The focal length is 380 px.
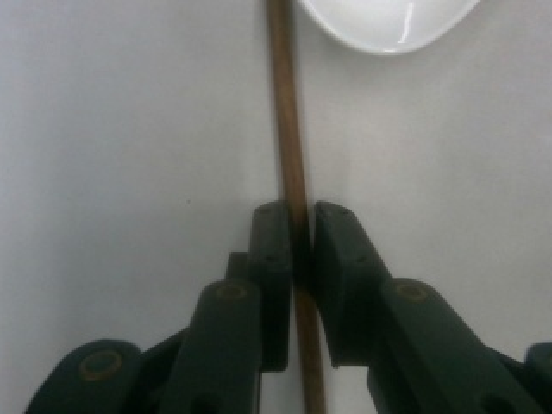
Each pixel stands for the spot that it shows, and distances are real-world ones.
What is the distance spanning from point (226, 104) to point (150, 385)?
0.074m

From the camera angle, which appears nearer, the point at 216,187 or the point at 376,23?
the point at 376,23

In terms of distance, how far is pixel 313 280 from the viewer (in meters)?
0.093

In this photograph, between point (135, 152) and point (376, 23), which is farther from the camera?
point (135, 152)

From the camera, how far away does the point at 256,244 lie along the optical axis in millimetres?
77

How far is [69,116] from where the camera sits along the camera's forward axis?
0.340ft

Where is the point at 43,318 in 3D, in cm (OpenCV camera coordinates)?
(-7.1, 3.4, 11.1)

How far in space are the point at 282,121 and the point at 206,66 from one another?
0.026 m

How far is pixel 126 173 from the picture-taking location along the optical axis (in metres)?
0.106

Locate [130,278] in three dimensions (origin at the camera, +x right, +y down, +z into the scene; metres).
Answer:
(-0.044, 0.021, 0.111)

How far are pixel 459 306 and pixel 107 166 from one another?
113 mm

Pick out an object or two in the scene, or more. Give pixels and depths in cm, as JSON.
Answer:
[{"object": "single brown chopstick", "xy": [282, 112], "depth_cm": 10.5}]

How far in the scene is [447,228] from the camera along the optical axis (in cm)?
11.2

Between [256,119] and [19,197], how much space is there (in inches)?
2.83

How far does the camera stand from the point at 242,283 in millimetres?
68

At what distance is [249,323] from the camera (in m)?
0.059

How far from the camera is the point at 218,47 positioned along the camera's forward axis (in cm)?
10.3
